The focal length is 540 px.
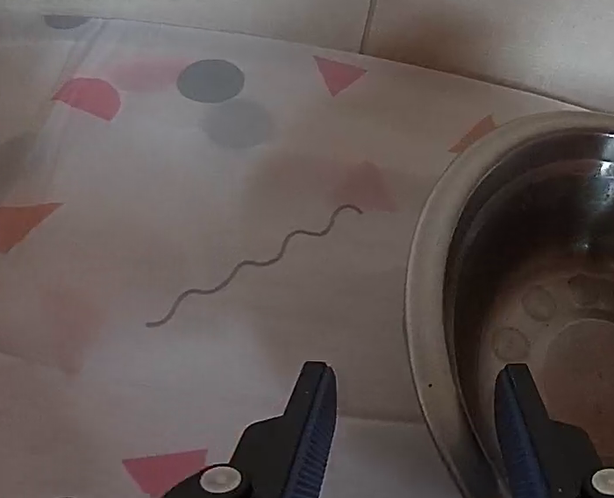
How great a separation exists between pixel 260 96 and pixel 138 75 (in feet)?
0.20

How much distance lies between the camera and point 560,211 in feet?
0.59

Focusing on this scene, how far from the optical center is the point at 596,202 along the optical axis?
7.02 inches

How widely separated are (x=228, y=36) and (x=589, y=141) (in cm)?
17.8

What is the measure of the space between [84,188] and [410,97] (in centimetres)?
15.1

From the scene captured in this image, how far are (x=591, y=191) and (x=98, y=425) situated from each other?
0.614ft

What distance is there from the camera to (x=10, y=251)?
0.598 ft

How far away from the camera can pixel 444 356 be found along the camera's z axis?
0.399 ft

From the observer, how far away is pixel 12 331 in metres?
0.17

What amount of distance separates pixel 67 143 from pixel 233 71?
0.08 meters

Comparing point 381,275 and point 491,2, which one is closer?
point 381,275

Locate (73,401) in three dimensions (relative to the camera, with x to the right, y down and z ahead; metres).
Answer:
(-0.077, 0.048, 0.157)

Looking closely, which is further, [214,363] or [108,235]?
[108,235]

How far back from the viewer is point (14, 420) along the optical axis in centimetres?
15.1

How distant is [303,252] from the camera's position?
0.633 ft

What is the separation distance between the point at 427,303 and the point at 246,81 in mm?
153

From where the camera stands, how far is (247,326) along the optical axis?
0.579 ft

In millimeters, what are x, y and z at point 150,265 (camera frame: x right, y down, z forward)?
(-56, 6, 185)

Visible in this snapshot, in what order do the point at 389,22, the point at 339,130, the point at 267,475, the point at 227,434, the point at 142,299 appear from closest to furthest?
the point at 267,475 → the point at 227,434 → the point at 142,299 → the point at 339,130 → the point at 389,22

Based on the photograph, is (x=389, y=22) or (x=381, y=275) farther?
(x=389, y=22)

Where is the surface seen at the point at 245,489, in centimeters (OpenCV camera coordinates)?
(-1.1, 3.7, 7.8)

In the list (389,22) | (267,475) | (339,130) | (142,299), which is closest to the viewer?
(267,475)

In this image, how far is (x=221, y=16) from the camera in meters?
0.25
